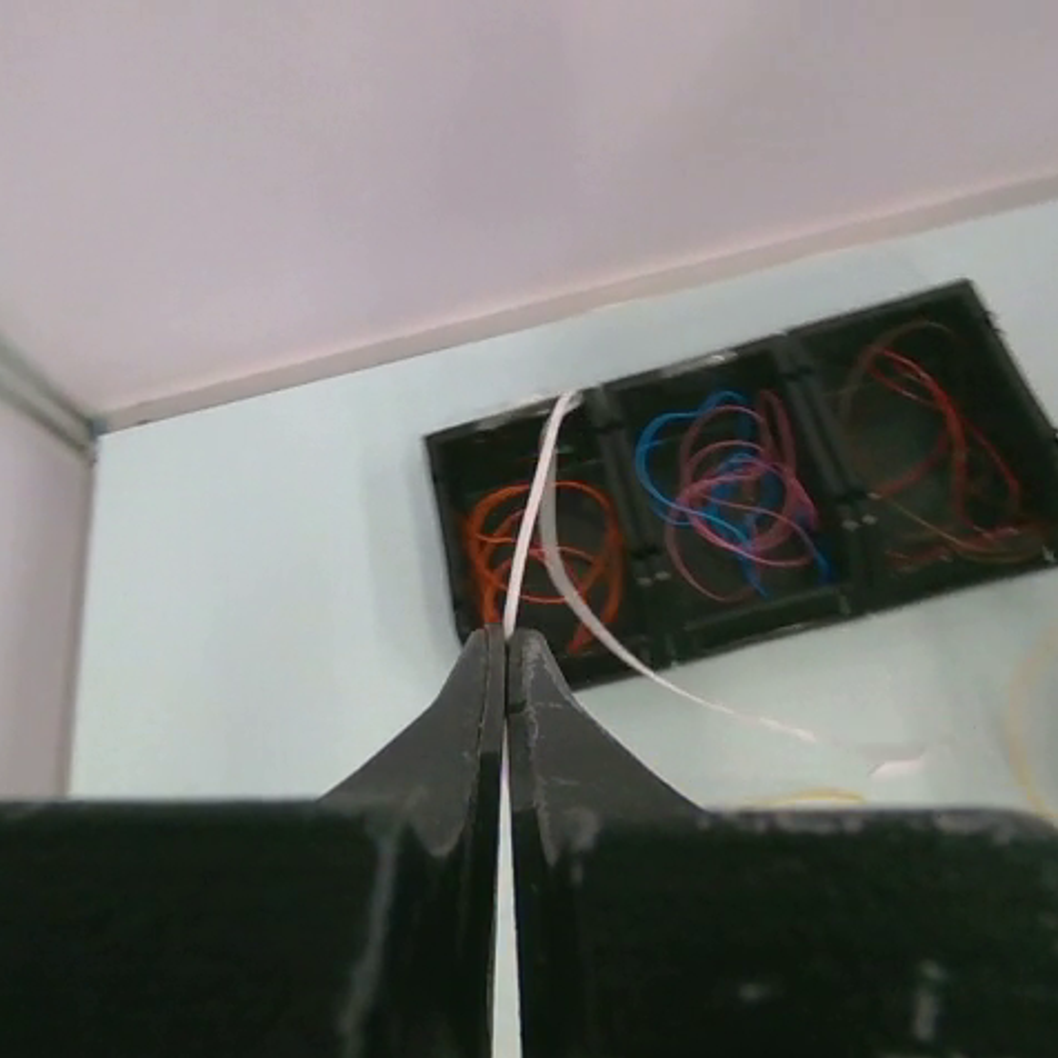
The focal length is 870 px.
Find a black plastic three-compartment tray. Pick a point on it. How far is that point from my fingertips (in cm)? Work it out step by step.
Where the fingertips would meet: pixel (503, 634), depth ≈ 14.9 cm
Black plastic three-compartment tray: pixel (883, 554), depth ≈ 50.5 cm
Ahead = object depth − fingertip depth = 50.5 − 14.9 = 35.6 cm
Right of the fingertips ≈ 21.8 cm
Down from the fingertips ≈ -0.4 cm
Distance = √(ahead² + right² + down²) = √(35.6² + 21.8² + (-0.4)²) = 41.7 cm
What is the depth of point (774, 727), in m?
0.531
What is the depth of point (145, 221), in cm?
59.2
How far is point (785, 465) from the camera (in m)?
0.568
